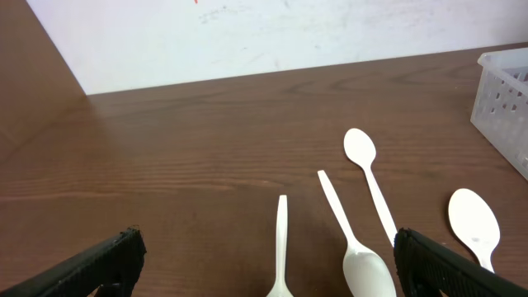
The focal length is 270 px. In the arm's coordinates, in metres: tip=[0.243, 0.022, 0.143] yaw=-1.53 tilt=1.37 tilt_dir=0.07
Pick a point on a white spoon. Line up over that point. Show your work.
White spoon: pixel (360, 149)
Spot straight below the gripper: below the image
Error right in the image ≈ 0.103 m
Error up in the image ≈ 0.220 m
Image right, in the arm's axes = (cos(yaw), sin(yaw)) = (cos(-1.53), sin(-1.53)) = (0.041, -0.999)
Image up, in the arm's axes = (-sin(yaw), cos(yaw)) = (0.999, 0.041)
Move = error right × image right + error up × image up = 0.103 × (0.041, -0.999) + 0.220 × (0.999, 0.041) = (0.224, -0.094) m
Target = tip + move = (0.243, 0.022) + (0.224, -0.094) = (0.467, -0.072) m
Distance to move = √(0.224² + (-0.094)²) = 0.243 m
Lined up already (within 0.02 m)? 0.243 ≥ 0.02, so no
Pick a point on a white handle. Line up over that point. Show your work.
White handle: pixel (384, 213)
Spot straight below the gripper: below the image
Error right in the image ≈ 0.102 m
Error up in the image ≈ 0.123 m
Image right, in the arm's axes = (cos(yaw), sin(yaw)) = (cos(-1.53), sin(-1.53)) = (0.041, -0.999)
Image up, in the arm's axes = (-sin(yaw), cos(yaw)) = (0.999, 0.041)
Move = error right × image right + error up × image up = 0.102 × (0.041, -0.999) + 0.123 × (0.999, 0.041) = (0.127, -0.097) m
Target = tip + move = (0.243, 0.022) + (0.127, -0.097) = (0.370, -0.075) m
Distance to move = √(0.127² + (-0.097)²) = 0.160 m
Lined up already (within 0.02 m)? 0.160 ≥ 0.02, so no
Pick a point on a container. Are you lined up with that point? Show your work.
Container: pixel (499, 115)
Spot straight below the gripper: below the image
Error right in the image ≈ 0.254 m
Error up in the image ≈ 0.208 m
Image right, in the arm's axes = (cos(yaw), sin(yaw)) = (cos(-1.53), sin(-1.53)) = (0.041, -0.999)
Image up, in the arm's axes = (-sin(yaw), cos(yaw)) = (0.999, 0.041)
Move = error right × image right + error up × image up = 0.254 × (0.041, -0.999) + 0.208 × (0.999, 0.041) = (0.218, -0.245) m
Target = tip + move = (0.243, 0.022) + (0.218, -0.245) = (0.461, -0.223) m
Distance to move = √(0.218² + (-0.245)²) = 0.328 m
Lined up (within 0.02 m)? 0.328 ≥ 0.02, so no
